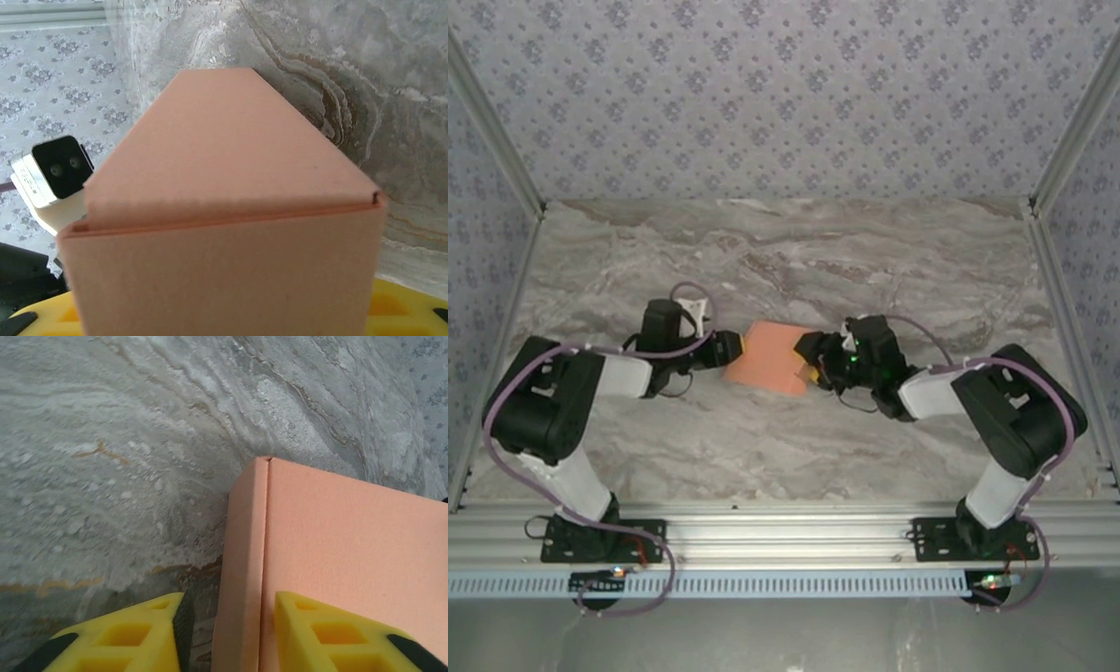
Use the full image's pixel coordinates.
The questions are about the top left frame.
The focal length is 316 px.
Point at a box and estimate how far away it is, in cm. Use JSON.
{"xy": [230, 262], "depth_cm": 4.6}
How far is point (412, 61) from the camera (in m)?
0.093
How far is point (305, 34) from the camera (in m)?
0.131
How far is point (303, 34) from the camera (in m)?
0.132
